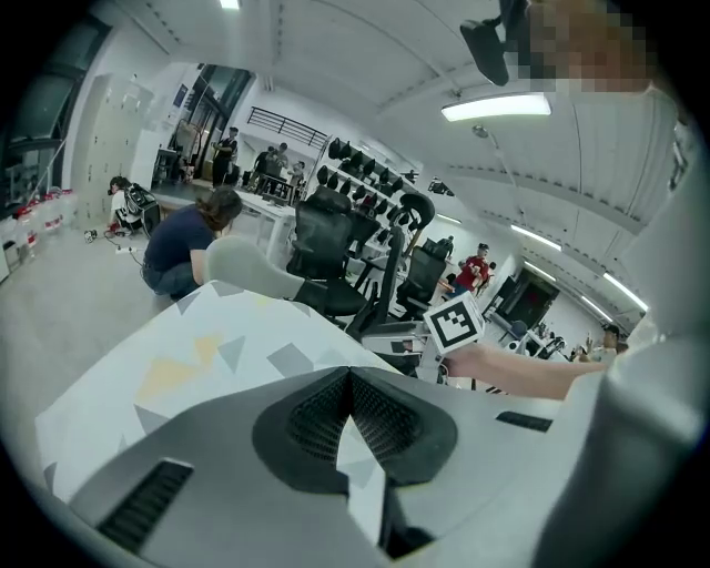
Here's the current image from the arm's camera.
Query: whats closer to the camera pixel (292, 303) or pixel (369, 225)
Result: pixel (292, 303)
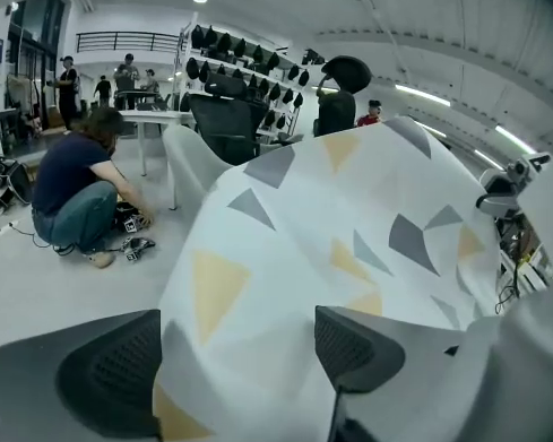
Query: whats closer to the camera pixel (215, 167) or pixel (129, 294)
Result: pixel (215, 167)
